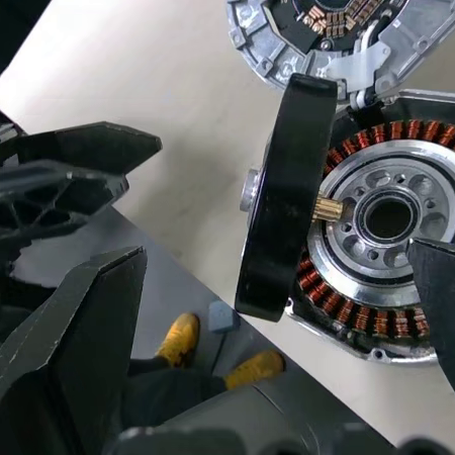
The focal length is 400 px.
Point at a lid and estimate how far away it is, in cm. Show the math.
Pixel: (358, 29)
Endpoints: (232, 39), (443, 39)
Apparent size = 443 − 232 = 211 px
True size ≈ 7.8 cm
Distance = focal length × true size ÷ apparent size = 400 × 7.8 ÷ 211 = 14.8 cm
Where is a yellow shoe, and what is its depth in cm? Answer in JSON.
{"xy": [266, 364], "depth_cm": 81.8}
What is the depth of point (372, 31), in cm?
14.1
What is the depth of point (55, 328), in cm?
6.3
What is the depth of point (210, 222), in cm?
21.3
